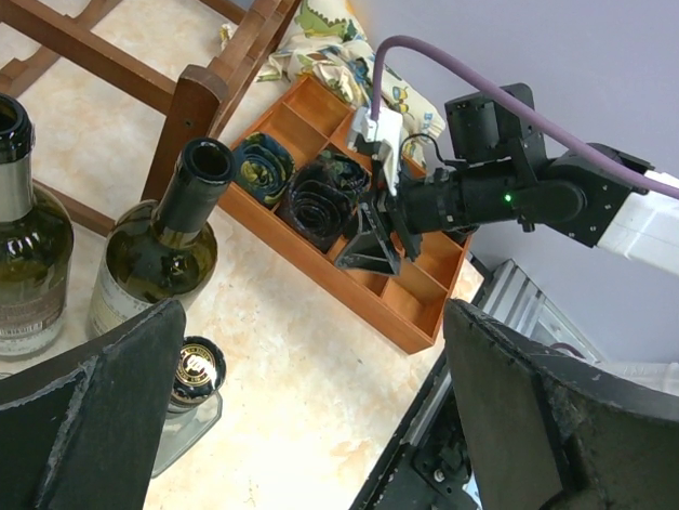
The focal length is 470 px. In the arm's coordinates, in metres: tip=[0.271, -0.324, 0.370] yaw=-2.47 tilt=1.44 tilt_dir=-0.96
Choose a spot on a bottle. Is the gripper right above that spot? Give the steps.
Bottle: pixel (2, 234)
Going straight down, the gripper lands at: (198, 410)
Offset right in the picture ≈ -0.122 m
Offset up in the picture ≈ 0.078 m
Picture right, in the arm's axes = (cos(yaw), sin(yaw)) = (cos(-2.47), sin(-2.47)) = (-0.783, -0.622)
Picture up, in the arm's axes = (-sin(yaw), cos(yaw)) = (0.622, -0.783)
Move = offset right × picture right + offset up × picture up = -0.122 × (-0.783, -0.622) + 0.078 × (0.622, -0.783) = (0.144, 0.015) m
Goal = tip + move = (0.271, -0.324) + (0.144, 0.015) = (0.415, -0.309) m
Length of the move = √(0.144² + 0.015²) = 0.145 m
Lined up (within 0.02 m)? 0.145 ≥ 0.02, so no
